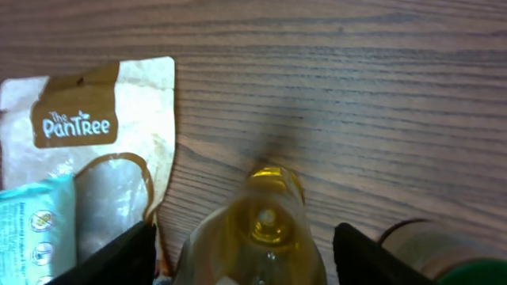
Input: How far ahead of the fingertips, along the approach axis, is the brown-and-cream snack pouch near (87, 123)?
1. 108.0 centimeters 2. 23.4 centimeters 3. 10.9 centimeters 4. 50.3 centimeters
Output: 3
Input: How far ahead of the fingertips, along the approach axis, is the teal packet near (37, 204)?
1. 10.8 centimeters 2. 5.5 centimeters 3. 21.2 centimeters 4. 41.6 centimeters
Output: 2
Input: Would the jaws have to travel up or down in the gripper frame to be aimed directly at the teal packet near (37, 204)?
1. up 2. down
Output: 2
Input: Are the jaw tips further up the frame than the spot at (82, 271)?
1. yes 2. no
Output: 1
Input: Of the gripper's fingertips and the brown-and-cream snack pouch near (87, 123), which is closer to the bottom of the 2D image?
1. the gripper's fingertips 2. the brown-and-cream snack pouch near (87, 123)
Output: 1
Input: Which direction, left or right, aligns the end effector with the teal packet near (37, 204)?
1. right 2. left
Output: 2
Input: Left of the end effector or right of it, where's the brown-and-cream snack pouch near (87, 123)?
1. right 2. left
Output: 2
